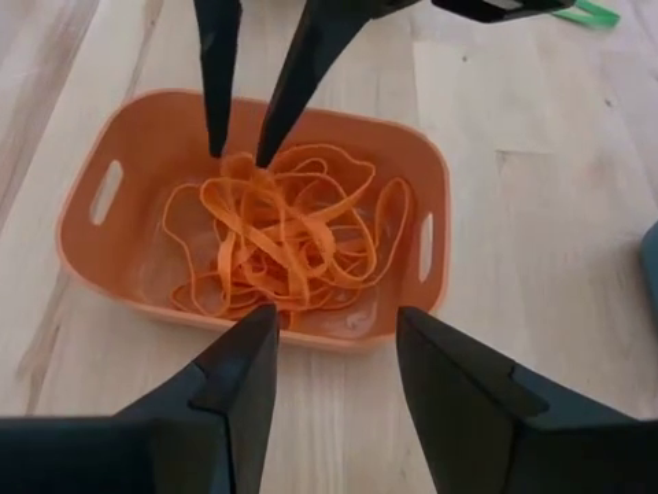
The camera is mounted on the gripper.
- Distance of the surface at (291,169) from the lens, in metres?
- 0.227 m
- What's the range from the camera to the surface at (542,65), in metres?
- 0.331 m
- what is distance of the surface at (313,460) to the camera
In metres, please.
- 0.192 m
